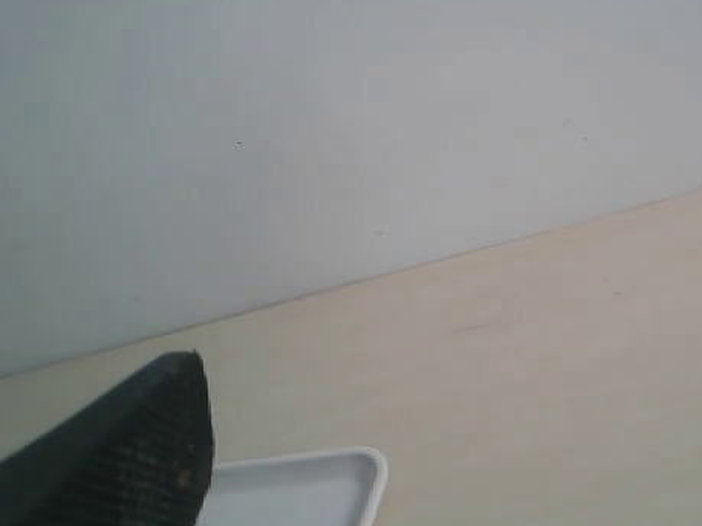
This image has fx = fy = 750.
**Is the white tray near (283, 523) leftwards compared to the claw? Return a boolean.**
True

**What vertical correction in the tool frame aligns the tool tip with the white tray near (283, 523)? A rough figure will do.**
266 mm down.

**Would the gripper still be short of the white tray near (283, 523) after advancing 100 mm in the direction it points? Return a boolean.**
True

